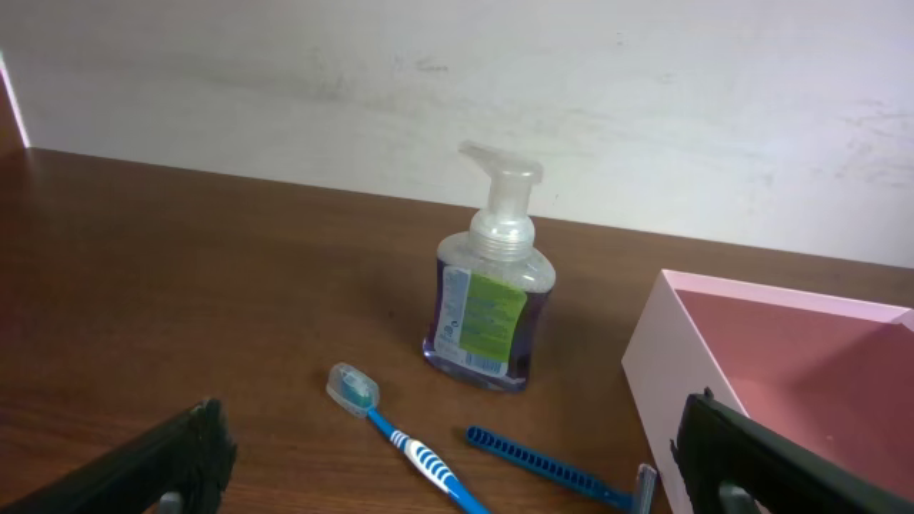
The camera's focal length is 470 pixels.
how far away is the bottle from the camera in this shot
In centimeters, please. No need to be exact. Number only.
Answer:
29
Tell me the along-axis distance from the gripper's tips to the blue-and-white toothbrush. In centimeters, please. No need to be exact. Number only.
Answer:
16
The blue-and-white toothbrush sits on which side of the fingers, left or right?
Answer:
left
